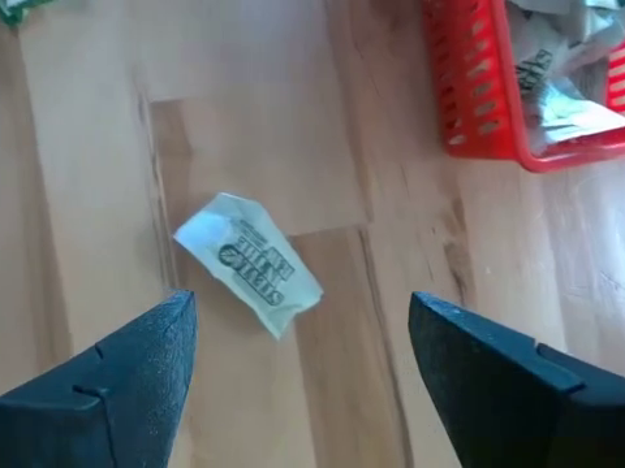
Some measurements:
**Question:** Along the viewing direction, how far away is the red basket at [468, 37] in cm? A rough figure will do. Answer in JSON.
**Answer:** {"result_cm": 16}

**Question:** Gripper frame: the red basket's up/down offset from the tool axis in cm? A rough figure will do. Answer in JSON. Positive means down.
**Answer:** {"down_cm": -7}

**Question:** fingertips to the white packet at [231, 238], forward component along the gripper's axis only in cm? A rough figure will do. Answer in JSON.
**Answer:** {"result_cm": 6}

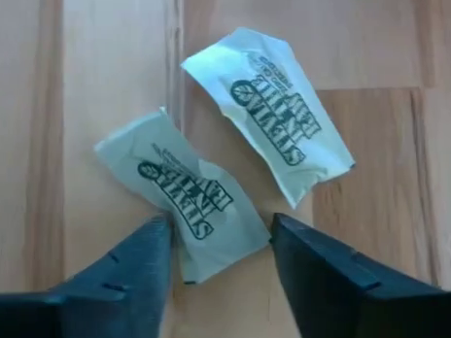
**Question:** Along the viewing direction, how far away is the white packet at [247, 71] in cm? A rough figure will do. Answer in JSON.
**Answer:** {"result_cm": 10}

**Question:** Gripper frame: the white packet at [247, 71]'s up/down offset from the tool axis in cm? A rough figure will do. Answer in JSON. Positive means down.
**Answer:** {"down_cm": -5}

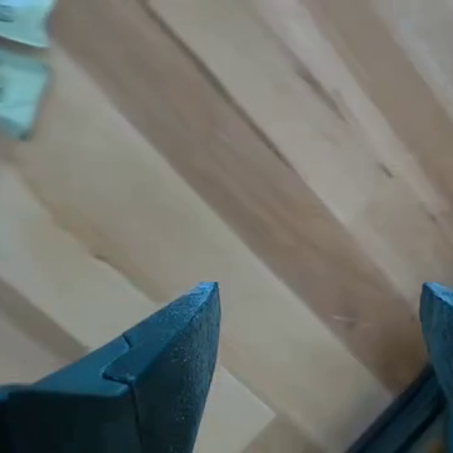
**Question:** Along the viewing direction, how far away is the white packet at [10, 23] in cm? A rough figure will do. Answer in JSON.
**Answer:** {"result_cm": 17}

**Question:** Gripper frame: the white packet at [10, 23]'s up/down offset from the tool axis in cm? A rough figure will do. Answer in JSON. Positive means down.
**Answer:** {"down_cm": -8}

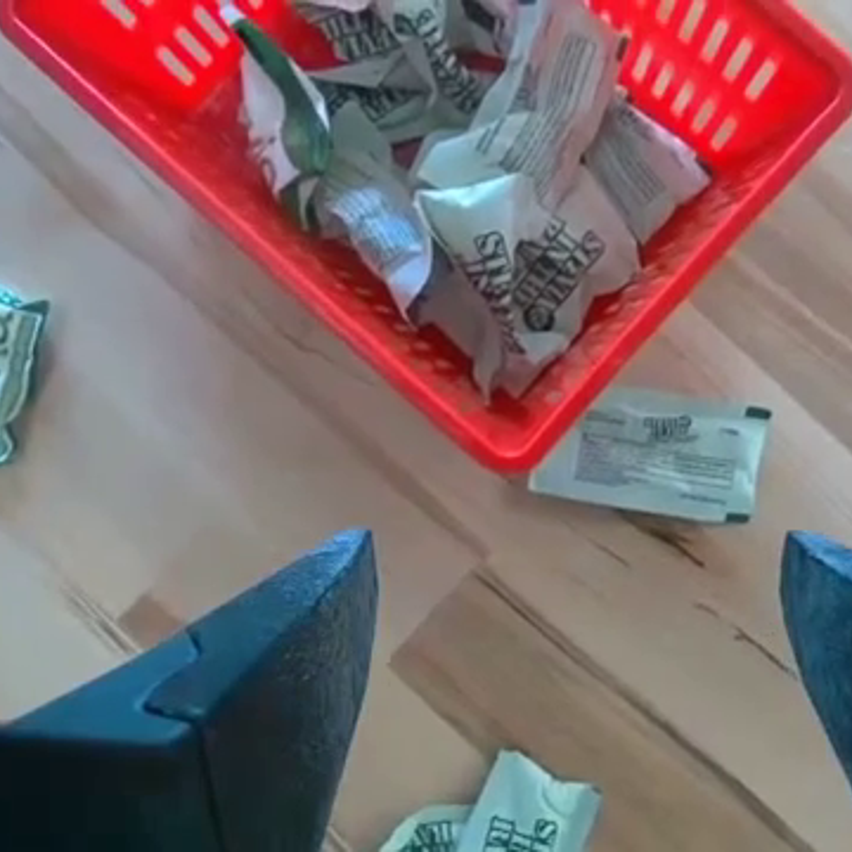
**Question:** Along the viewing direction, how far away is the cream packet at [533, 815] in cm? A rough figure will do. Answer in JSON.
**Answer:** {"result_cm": 21}

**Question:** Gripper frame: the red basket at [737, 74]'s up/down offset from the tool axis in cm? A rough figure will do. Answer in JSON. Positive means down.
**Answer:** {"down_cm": -7}

